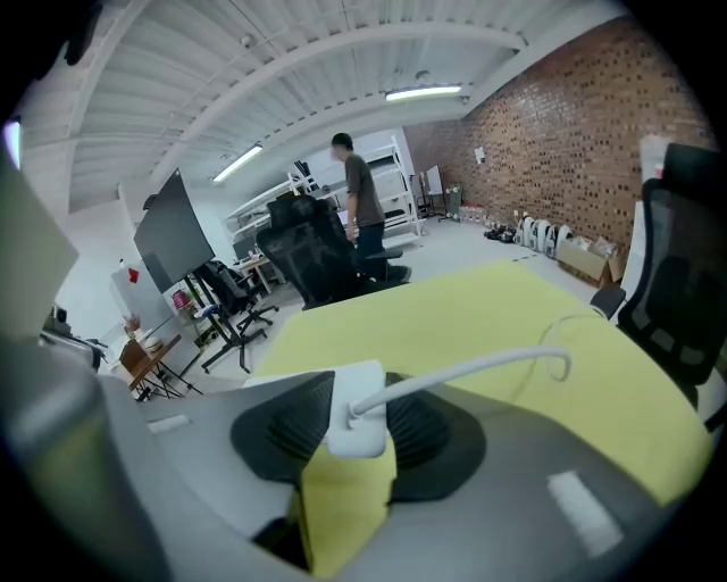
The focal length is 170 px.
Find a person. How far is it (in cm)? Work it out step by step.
Position in the image: (360, 206)
Edge pixels: (347, 209), (380, 203)
Span in the image = sqrt((380 - 347)^2 + (209 - 203)^2) = 34 px
True span: about 26.0 cm
Distance = focal length * true span / span in the image = 170 * 26.0 / 34 = 130.0 cm
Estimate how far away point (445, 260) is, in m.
2.158
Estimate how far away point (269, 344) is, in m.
1.601
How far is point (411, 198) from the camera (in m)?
2.558
